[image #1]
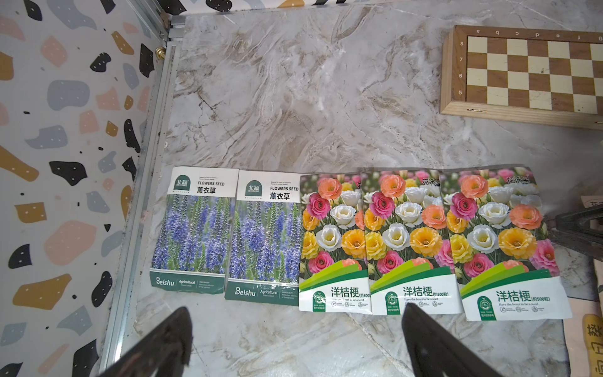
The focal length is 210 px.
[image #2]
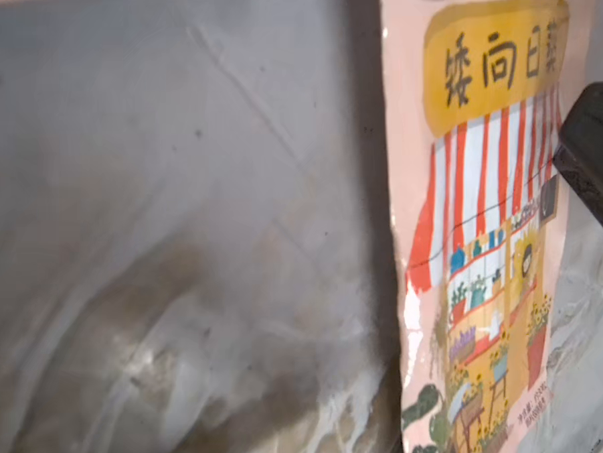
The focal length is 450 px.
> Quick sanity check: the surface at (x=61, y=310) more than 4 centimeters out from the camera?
yep
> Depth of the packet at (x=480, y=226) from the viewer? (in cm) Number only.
13.1
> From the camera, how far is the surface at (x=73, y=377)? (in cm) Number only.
7.2
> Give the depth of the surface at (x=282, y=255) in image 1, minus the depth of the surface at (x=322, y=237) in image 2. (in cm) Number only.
19.2
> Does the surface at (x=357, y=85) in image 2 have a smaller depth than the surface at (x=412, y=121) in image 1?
yep
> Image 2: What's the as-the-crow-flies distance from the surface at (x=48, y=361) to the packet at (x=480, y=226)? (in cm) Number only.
11.2
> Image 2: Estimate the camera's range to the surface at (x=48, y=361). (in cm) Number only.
6.9
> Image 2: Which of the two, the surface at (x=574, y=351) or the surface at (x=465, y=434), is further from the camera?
surface at (x=574, y=351)
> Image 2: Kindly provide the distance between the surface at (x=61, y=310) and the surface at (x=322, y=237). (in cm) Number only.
5.3
